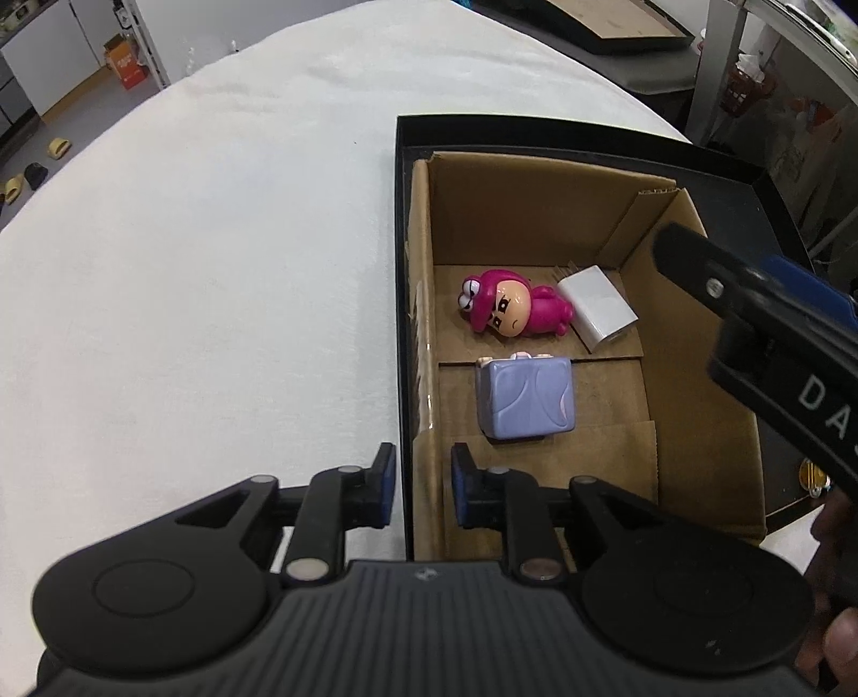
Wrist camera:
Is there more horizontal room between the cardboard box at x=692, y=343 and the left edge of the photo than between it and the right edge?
Yes.
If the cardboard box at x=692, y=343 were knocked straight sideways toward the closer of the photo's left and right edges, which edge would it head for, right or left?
Right.
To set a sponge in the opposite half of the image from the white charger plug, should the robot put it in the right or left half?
Left.
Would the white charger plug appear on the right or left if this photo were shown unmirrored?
Right.
